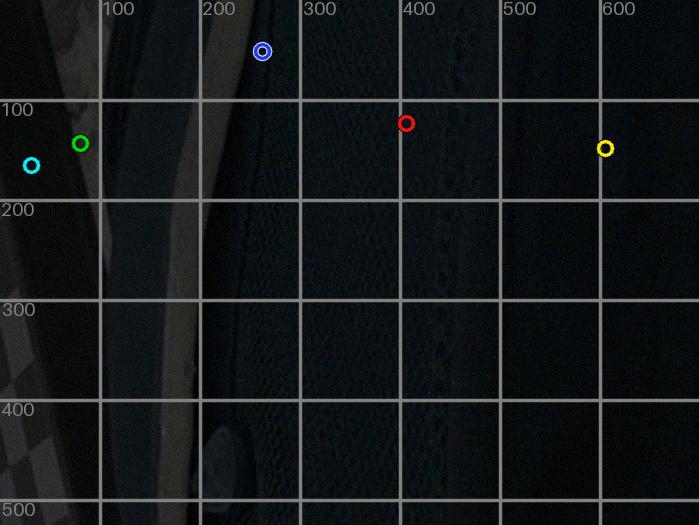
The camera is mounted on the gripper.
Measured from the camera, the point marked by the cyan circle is 0.53 m away.
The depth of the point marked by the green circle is 0.54 m.
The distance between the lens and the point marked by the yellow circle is 0.09 m.
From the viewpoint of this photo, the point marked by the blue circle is 0.12 m away.
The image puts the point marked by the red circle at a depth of 0.10 m.
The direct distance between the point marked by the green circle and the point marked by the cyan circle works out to 0.03 m.
